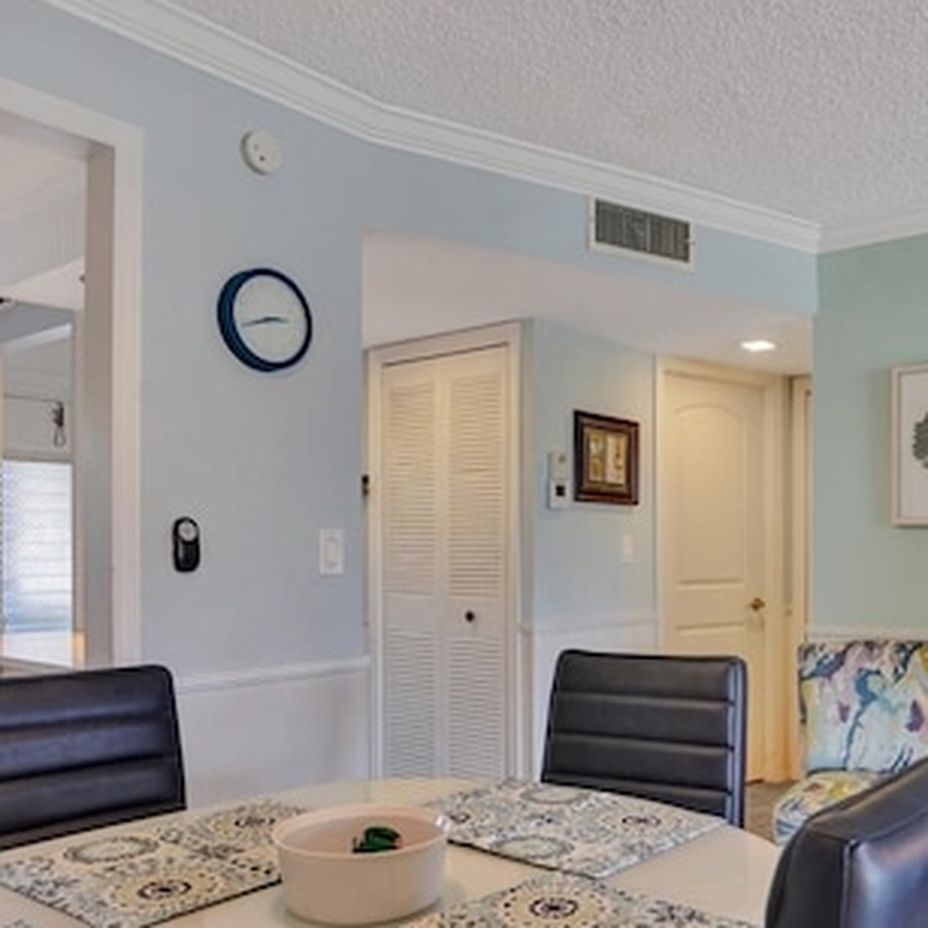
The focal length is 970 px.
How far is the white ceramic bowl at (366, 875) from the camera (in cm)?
112.2
